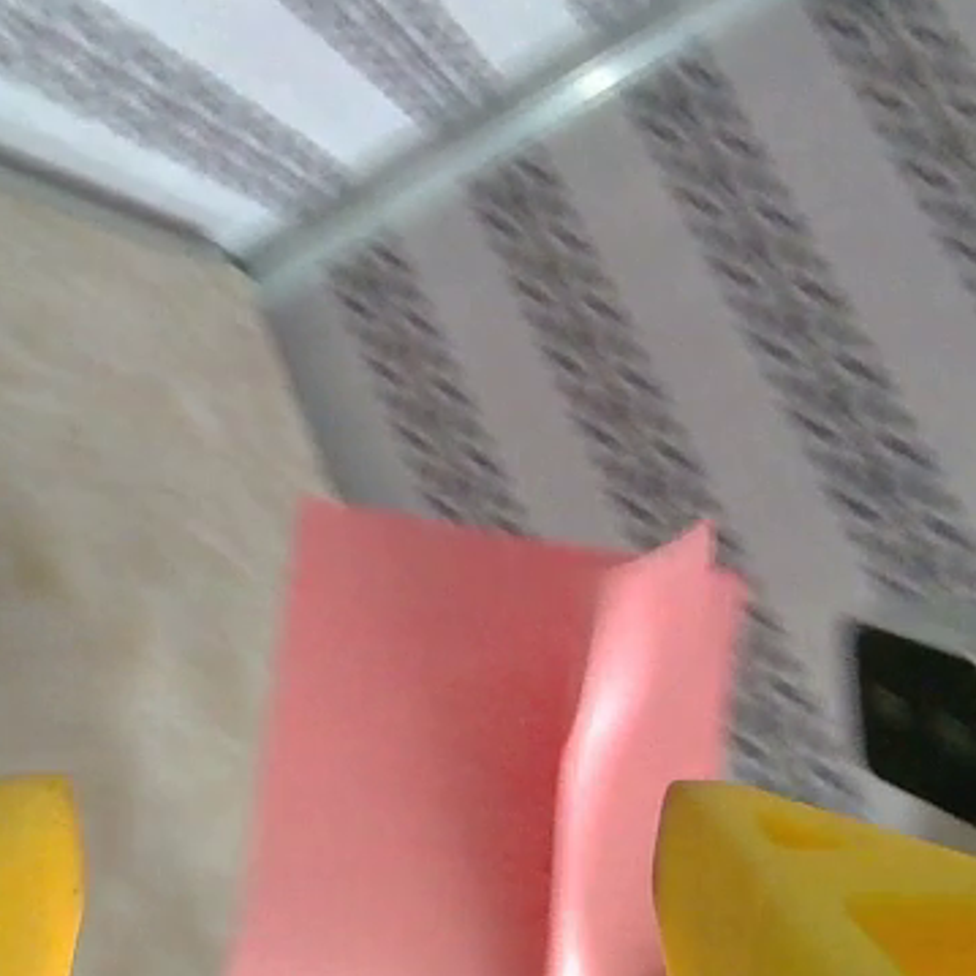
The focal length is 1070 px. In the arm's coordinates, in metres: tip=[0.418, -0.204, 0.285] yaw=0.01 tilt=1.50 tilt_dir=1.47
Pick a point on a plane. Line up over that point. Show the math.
Plane: pixel (433, 814)
Going straight down, the gripper lands: left of the picture
Error right in the picture ≈ 0.071 m
Error up in the picture ≈ 0.061 m
Picture right, in the arm's axes = (cos(yaw), sin(yaw)) = (cos(0.01), sin(0.01)) = (1.000, 0.010)
Picture up, in the arm's axes = (-sin(yaw), cos(yaw)) = (-0.010, 1.000)
Move = error right × picture right + error up × picture up = 0.071 × (1.000, 0.010) + 0.061 × (-0.010, 1.000) = (0.070, 0.062) m
New position = tip + move = (0.418, -0.204) + (0.070, 0.062) = (0.488, -0.142) m
Length of the move = √(0.070² + 0.062²) = 0.094 m
Lined up already (within 0.02 m)? 0.094 ≥ 0.02, so no
